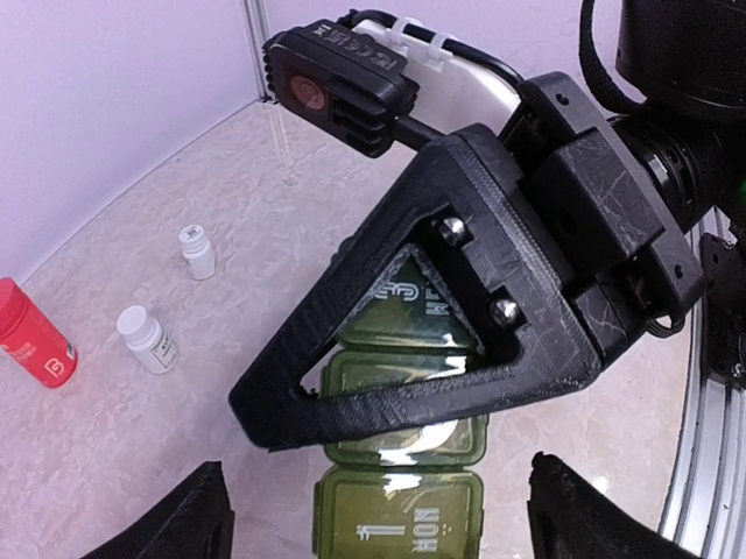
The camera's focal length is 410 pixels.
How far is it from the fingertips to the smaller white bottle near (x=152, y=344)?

26.3 centimeters in a straight line.

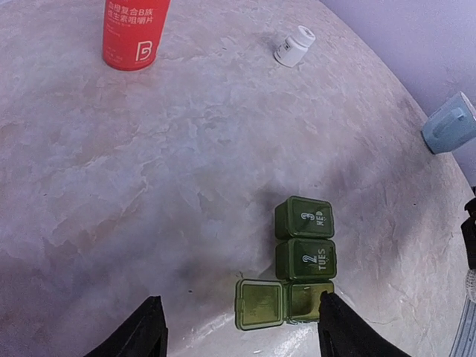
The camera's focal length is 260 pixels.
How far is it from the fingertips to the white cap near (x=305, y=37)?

28.0 centimeters in a straight line.

